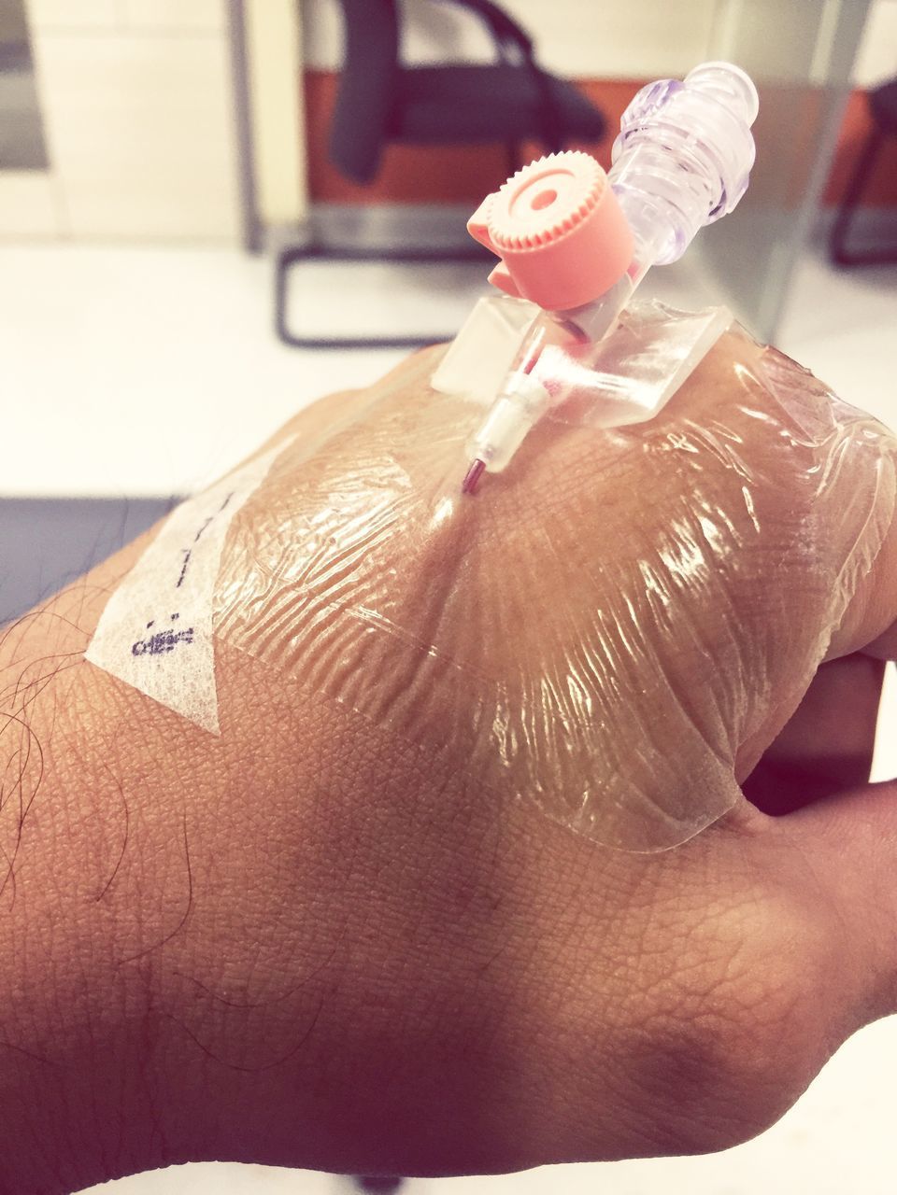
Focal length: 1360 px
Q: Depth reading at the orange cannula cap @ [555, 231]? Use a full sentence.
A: Measured from the camera, the orange cannula cap @ [555, 231] is 15.2 cm away.
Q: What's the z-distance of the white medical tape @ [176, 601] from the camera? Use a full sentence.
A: Looking through the camera, the white medical tape @ [176, 601] is about 17.6 cm away.
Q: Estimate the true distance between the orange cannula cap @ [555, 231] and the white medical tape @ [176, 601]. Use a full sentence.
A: The white medical tape @ [176, 601] lies at a distance from the orange cannula cap @ [555, 231] of about 6.7 cm.
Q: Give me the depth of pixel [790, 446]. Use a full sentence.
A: In camera coordinates, pixel [790, 446] has a depth of 17.0 cm.
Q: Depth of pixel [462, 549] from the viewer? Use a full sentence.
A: The distance from the camera to pixel [462, 549] comes out to 16.9 cm.
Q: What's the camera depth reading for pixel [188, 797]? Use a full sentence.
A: Pixel [188, 797] is at a depth of 16.8 cm.
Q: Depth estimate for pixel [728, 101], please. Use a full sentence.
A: The estimated depth of pixel [728, 101] from the camera is 16.9 cm.
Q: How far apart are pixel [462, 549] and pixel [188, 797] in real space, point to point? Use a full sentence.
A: The distance from pixel [462, 549] to pixel [188, 797] is 4.6 cm.
